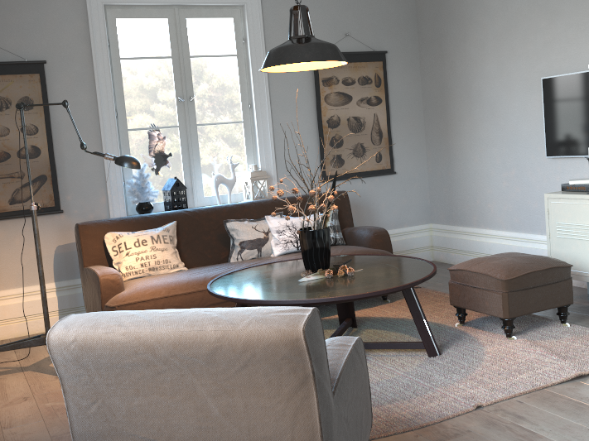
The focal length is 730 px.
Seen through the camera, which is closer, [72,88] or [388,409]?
[388,409]

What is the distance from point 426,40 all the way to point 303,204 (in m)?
2.17

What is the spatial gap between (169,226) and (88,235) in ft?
1.81

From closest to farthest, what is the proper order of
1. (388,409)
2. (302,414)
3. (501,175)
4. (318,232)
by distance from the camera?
(302,414) → (388,409) → (318,232) → (501,175)

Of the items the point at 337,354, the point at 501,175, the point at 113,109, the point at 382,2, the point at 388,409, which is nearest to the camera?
the point at 337,354

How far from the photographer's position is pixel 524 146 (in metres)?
5.80

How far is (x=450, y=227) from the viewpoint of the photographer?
679cm

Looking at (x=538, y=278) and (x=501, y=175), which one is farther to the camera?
(x=501, y=175)

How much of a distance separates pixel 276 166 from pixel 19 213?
2.11m

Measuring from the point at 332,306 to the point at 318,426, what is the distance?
3460 mm

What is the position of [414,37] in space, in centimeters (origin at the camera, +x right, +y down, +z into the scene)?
(113, -173, 686)

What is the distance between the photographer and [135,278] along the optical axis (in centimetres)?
501

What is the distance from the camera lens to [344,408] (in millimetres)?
2277

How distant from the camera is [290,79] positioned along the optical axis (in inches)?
249

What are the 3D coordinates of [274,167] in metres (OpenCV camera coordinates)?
(-0.17, -0.45, 6.28)

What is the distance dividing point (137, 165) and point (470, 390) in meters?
2.23

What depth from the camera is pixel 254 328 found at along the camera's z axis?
1978 mm

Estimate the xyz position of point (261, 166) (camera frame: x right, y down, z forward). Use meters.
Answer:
(-0.28, -0.46, 6.26)

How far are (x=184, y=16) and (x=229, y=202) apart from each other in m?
1.55

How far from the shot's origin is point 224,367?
2033 millimetres

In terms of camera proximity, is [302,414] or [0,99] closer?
[302,414]

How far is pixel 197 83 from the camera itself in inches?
237

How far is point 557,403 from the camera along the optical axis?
10.7 feet
